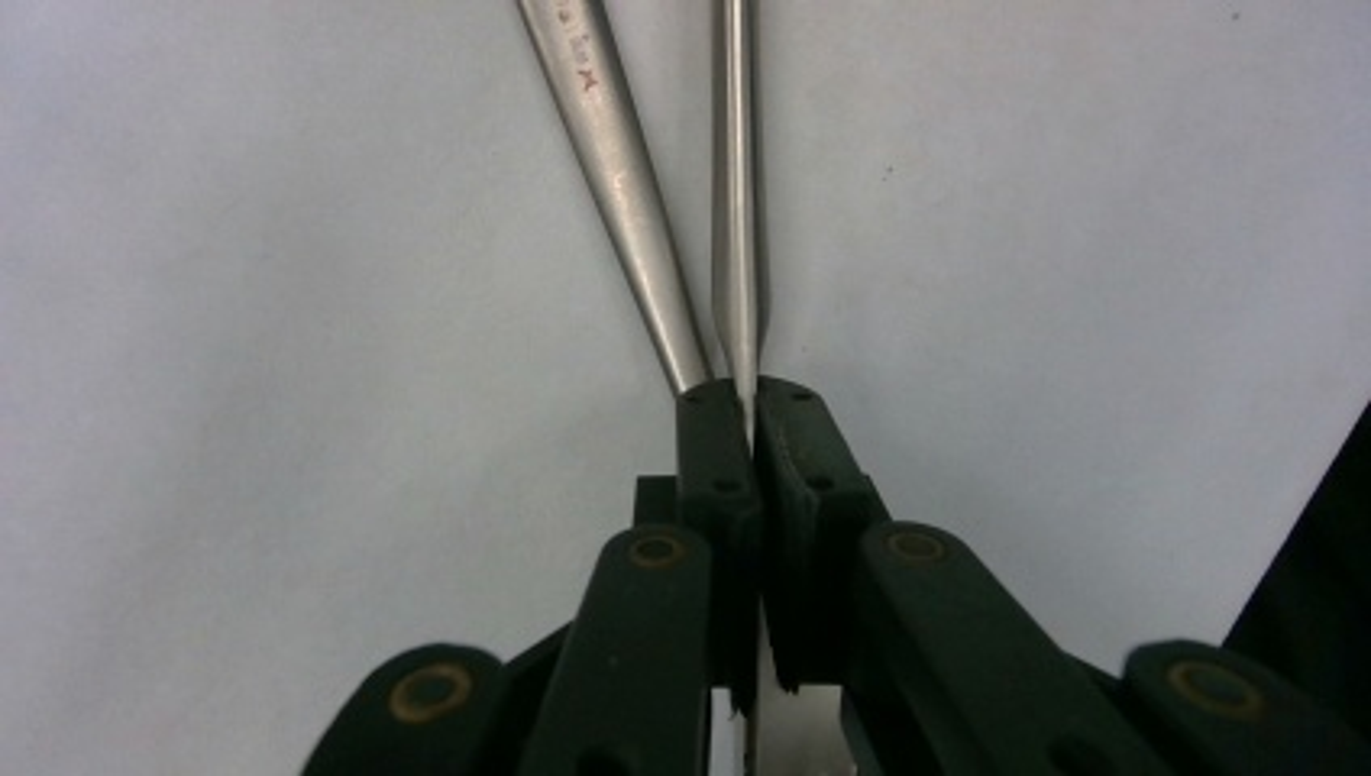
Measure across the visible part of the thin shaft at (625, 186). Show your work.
True span ≈ 1.1 cm
Opposite edges: (595, 198), (655, 175)
Apparent span = √((655 − 595)² + (198 − 175)²) = 64 px
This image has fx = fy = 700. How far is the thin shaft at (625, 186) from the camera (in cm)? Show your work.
Distance = focal length × true span ÷ apparent span = 700 × 1.1 ÷ 64 = 12.0 cm
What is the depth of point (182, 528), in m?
0.117
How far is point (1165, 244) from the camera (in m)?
0.118
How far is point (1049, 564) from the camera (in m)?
0.120
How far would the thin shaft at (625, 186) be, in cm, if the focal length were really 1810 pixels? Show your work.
Distance = focal length × true span ÷ apparent span = 1810 × 1.1 ÷ 64 = 31.1 cm
